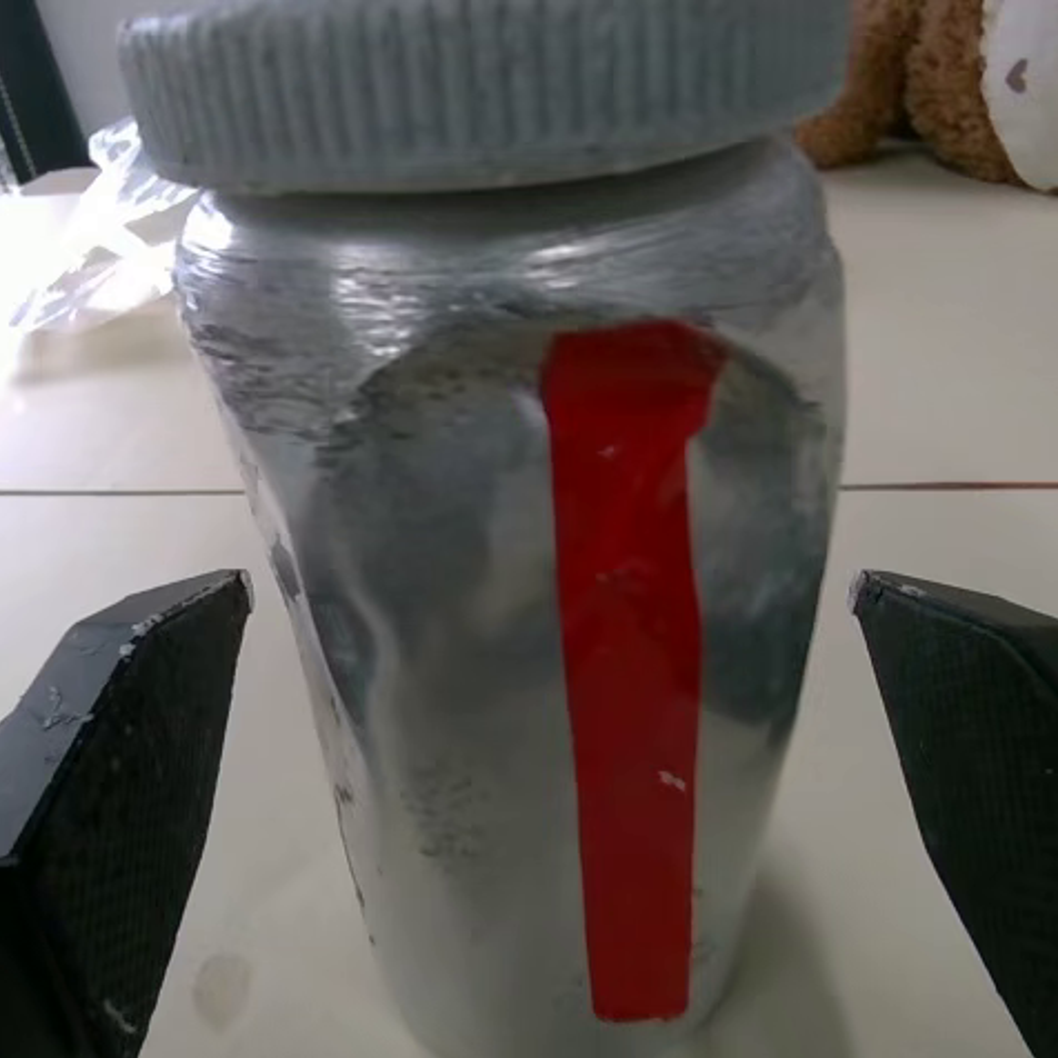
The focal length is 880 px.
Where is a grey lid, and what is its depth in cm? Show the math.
Position in the image: (256, 94)
Opposite edges: (132, 96), (832, 96)
Span in the image = 832 − 132 = 700 px
Actual span ≈ 4.8 cm
Depth = focal length × actual span ÷ span in the image = 880 × 4.8 ÷ 700 = 6.0 cm
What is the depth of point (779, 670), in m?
0.08
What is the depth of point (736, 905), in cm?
9.3
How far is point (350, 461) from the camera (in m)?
0.06
